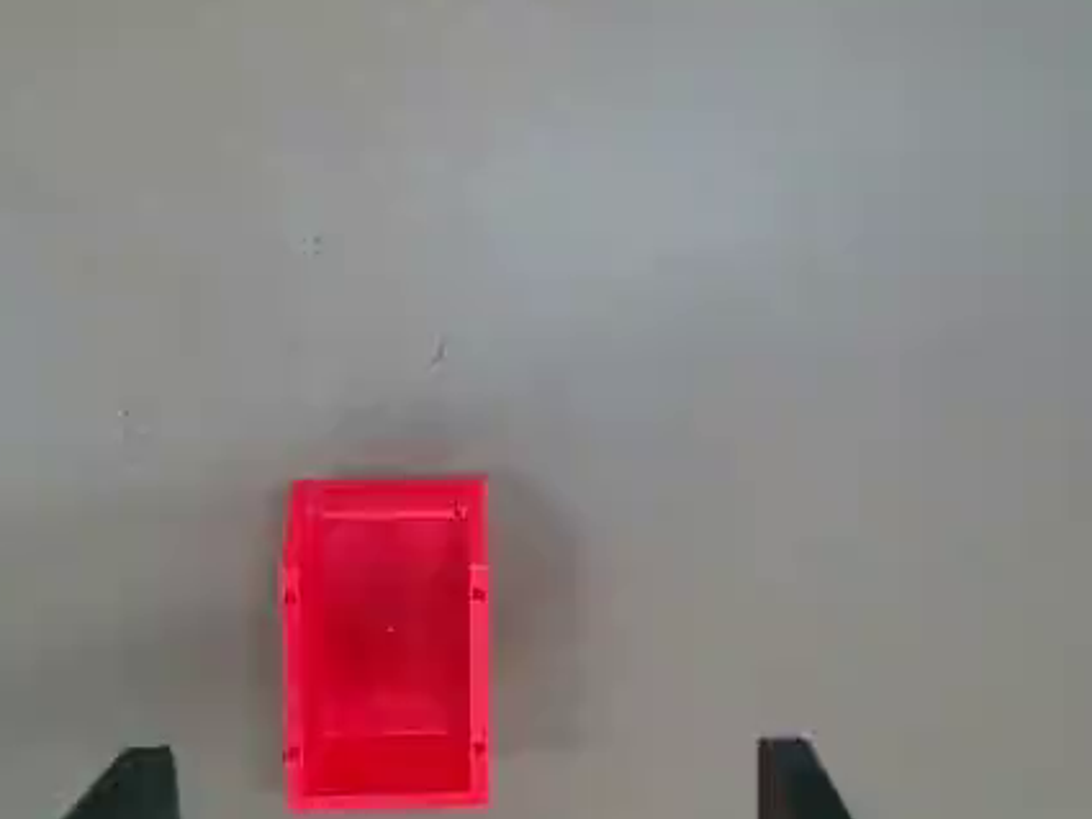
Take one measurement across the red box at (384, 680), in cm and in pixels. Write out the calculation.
Actual span ≈ 18.5 cm
Endpoints: (384, 481), (384, 807)
Span in the image = 807 - 481 = 326 px
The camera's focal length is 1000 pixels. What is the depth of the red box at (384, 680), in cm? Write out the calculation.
Depth = focal length × actual span / span in the image = 1000 × 18.5 / 326 = 56.7 cm
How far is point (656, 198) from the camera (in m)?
0.602
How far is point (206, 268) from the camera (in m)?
0.593
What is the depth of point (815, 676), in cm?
63.5
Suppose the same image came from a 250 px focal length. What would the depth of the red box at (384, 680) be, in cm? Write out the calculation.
Depth = focal length × actual span / span in the image = 250 × 18.5 / 326 = 14.2 cm
